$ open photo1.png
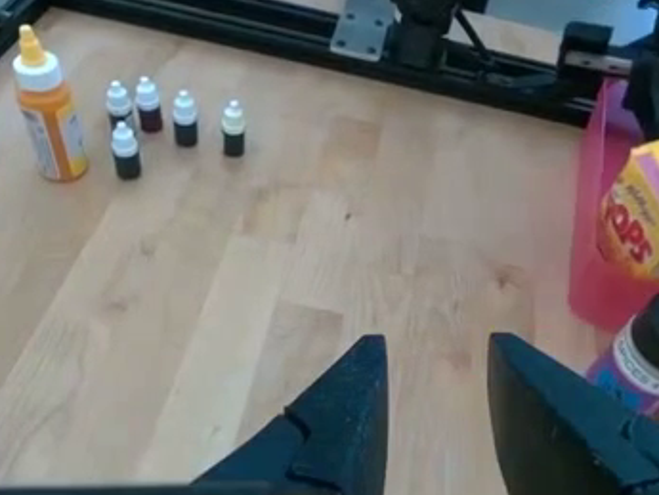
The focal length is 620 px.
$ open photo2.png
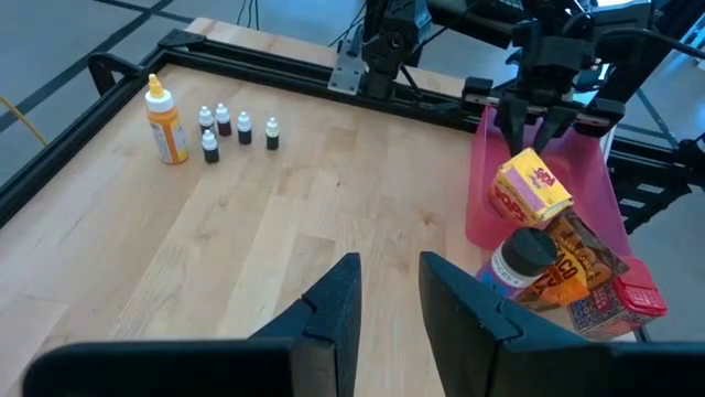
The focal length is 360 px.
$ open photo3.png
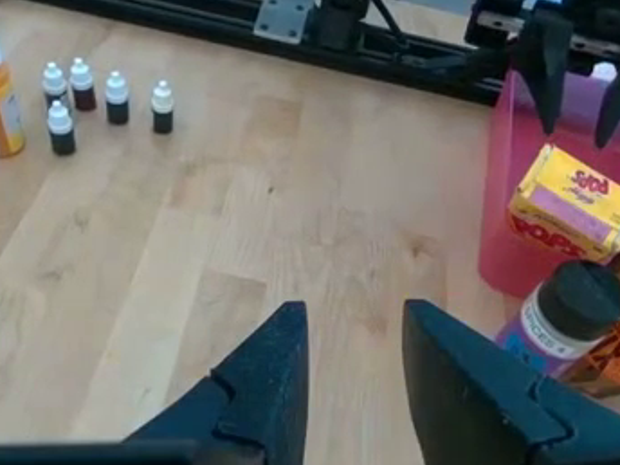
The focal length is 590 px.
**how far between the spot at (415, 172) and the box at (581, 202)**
~0.180 m.

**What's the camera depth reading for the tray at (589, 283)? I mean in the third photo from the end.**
~0.427 m.

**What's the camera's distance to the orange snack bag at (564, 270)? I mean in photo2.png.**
~0.367 m.

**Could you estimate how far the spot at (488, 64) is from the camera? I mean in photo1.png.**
~0.621 m.

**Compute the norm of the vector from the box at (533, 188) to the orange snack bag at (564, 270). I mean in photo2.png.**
~0.091 m.

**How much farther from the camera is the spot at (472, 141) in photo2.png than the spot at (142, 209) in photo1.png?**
0.134 m.

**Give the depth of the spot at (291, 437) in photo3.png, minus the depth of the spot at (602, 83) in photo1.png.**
-0.497 m.

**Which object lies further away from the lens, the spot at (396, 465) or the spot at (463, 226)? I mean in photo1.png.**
The spot at (463, 226).

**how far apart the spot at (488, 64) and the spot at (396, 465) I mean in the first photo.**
~0.424 m.

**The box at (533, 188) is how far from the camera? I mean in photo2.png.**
~0.379 m.

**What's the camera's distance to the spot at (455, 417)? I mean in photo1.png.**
~0.393 m.

